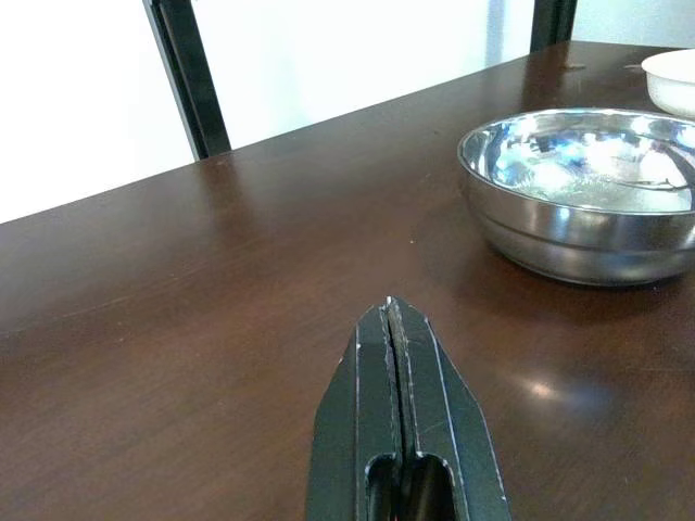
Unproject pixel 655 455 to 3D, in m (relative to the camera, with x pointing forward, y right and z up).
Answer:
(0.180, 0.124, -0.080)

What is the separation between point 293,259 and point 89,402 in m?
0.157

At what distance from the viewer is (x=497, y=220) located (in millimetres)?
262

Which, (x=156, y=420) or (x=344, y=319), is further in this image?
(x=344, y=319)

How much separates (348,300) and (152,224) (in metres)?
0.230

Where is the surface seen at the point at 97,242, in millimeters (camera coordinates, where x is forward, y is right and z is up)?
(391, -226, 15)

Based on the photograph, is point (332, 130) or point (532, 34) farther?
point (532, 34)

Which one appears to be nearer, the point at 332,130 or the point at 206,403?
the point at 206,403

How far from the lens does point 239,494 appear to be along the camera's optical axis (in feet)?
0.609

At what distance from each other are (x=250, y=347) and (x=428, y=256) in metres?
0.136

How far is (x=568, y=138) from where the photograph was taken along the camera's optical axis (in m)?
0.327

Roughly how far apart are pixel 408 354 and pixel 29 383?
0.264 metres

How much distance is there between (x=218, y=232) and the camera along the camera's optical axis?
15.07 inches

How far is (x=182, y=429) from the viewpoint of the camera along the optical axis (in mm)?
215

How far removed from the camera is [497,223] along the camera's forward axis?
26.3cm

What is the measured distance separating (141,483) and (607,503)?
0.628ft

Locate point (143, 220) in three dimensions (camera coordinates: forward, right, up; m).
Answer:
(0.417, -0.196, 0.037)

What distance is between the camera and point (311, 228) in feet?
1.218

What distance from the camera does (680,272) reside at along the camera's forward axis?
247mm

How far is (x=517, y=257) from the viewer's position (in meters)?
0.274

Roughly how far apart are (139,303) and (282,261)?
104 mm

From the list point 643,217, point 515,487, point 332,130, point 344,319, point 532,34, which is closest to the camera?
point 515,487

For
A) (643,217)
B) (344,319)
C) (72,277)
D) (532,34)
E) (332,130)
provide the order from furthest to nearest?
(532,34), (332,130), (72,277), (344,319), (643,217)
